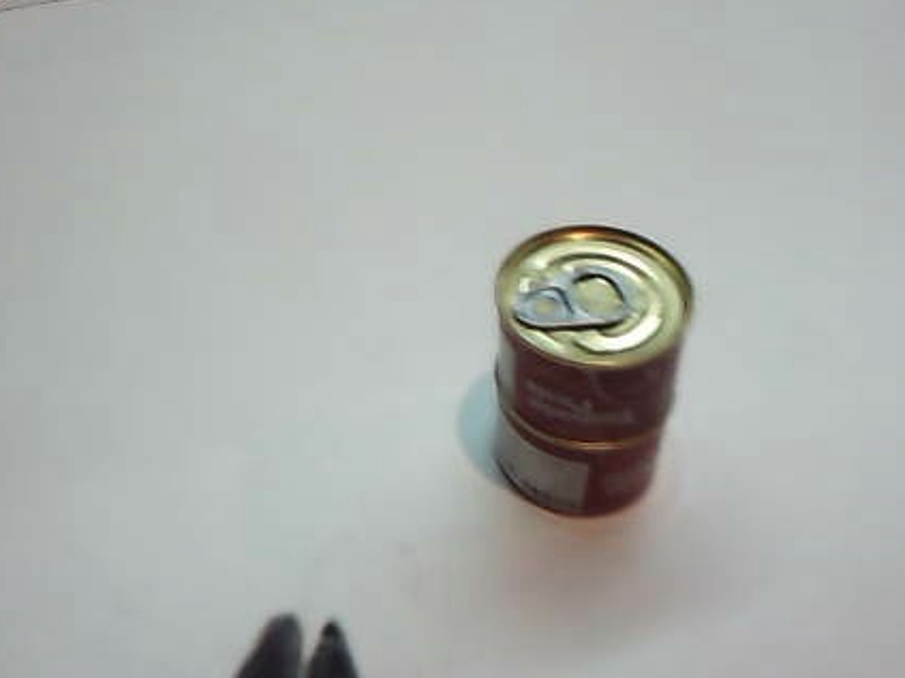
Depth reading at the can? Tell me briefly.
About 10.4in.
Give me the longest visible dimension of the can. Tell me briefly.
Around 3.5in, longest side.
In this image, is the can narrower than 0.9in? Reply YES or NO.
NO
